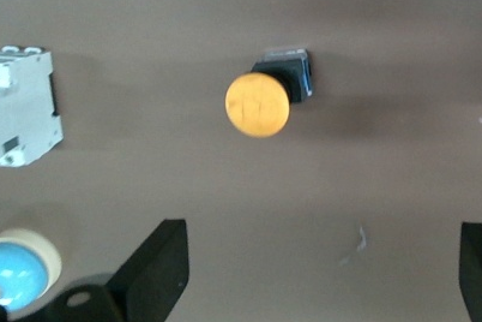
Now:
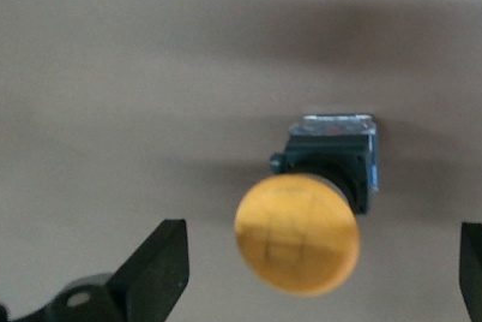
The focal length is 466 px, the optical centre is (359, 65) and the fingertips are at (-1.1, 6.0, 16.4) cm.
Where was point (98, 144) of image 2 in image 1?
[142, 83]
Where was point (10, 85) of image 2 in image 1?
[81, 50]
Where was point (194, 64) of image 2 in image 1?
[197, 27]
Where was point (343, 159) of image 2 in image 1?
[286, 71]
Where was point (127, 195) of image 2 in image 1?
[163, 114]
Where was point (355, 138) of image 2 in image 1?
[293, 60]
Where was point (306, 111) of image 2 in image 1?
[267, 50]
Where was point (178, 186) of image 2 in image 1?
[194, 105]
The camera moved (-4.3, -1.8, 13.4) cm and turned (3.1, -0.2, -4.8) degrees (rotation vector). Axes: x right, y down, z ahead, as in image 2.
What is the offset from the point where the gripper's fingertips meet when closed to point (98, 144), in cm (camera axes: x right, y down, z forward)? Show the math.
Match in image 1: (142, 83)
Lens distortion: small
With the camera's turn undone = (142, 83) rotated by (-3.1, 0.2, 4.8) degrees = (142, 90)
Shift in y = 90 − 144 = -54 px
Pixels from centre = 90 − 65 = 25 px
Depth = (focal length × move down − pixels from centre × move ahead) / shift = (466 × (-1.8) − 25 × 13.4) / (-54) = (-838.8 − 335) / (-54) = -1173.8 / (-54) = 21.7 cm
Right of the camera = (x − centre x) × depth / focal length = (98 − 359) × 21.7 / 466 = -12.2 cm
Down from the camera = (y − centre y) × depth / focal length = (144 − 65) × 21.7 / 466 = 3.7 cm
From the fingertips = (right, down, depth) − fingertips = (-12.2, 3.7, 21.7) − (-1.1, 6.0, 16.4) = (-11.1, -2.3, 5.3) cm
Between the fingers? no
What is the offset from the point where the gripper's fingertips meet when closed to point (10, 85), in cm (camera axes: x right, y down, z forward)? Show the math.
Match in image 1: (81, 50)
Lens distortion: small
With the camera's turn undone = (81, 50) rotated by (-3.1, 0.2, 4.8) degrees = (85, 52)
Shift in x = 85 − 10 = 75 px
Pixels from centre = 85 − 359 = -274 px
Depth = (focal length × move right − pixels from centre × move ahead) / shift = (466 × (-4.3) − (-274) × 13.4) / 75 = (-2003.8 − (-3671.6)) / 75 = 1667.8 / 75 = 22.2 cm
Right of the camera ≈ -16.8 cm
Down from the camera ≈ 1.0 cm
From the fingertips = (right, down, depth) − fingertips = (-16.8, 1.0, 22.2) − (-1.1, 6.0, 16.4) = (-15.7, -5.0, 5.8) cm
Between the fingers? no
